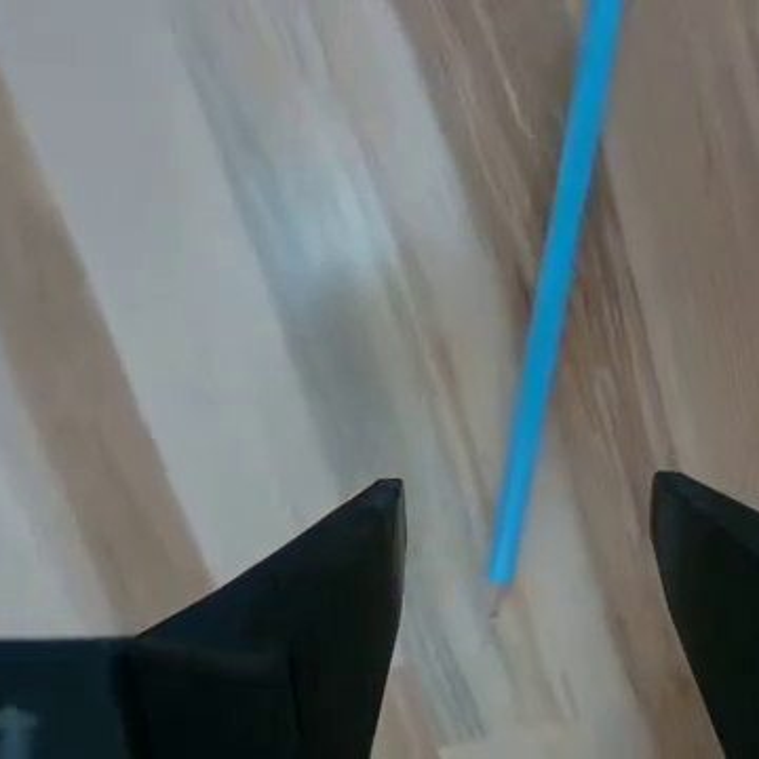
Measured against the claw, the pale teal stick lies right.
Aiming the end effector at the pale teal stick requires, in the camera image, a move up.
